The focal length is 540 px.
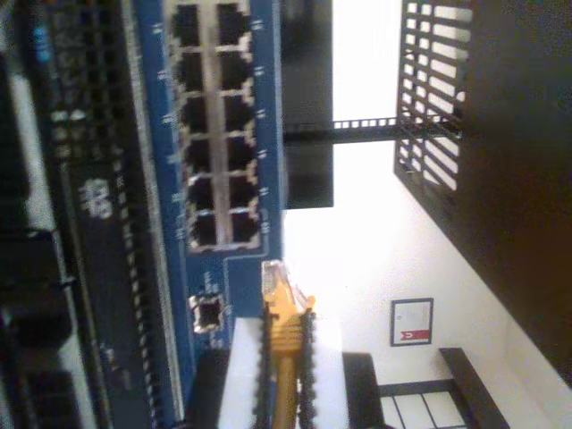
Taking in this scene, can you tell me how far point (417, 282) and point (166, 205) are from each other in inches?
147.86

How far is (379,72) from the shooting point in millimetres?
2550

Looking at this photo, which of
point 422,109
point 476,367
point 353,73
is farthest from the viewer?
point 476,367

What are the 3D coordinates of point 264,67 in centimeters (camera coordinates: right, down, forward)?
(-0.9, -4.8, 17.9)

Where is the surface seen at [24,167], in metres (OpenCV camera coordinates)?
(-0.083, -0.014, 0.170)

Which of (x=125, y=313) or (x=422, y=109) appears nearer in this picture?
(x=125, y=313)

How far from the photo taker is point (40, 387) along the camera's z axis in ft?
0.646

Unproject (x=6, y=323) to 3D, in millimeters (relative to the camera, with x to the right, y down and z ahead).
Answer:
(-100, 38, 191)

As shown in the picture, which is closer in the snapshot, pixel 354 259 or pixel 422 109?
pixel 422 109

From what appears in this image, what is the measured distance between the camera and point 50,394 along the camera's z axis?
198 millimetres

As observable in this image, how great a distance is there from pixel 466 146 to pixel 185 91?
0.287 meters

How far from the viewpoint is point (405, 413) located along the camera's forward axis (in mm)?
3870

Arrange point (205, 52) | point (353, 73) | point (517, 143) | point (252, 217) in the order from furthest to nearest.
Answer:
point (353, 73) → point (517, 143) → point (252, 217) → point (205, 52)

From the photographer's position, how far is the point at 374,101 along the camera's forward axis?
2607 millimetres

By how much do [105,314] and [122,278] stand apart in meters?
0.016

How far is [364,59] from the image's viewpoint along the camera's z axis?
251.6 cm

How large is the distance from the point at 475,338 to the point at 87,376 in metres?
4.353

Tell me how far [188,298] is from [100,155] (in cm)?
6.4

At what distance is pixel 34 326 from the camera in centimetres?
19.2

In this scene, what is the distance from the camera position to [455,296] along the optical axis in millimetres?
3913

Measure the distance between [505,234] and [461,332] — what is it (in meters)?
4.067

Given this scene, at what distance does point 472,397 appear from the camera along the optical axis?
384.4 centimetres

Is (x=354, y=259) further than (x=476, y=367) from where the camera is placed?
No
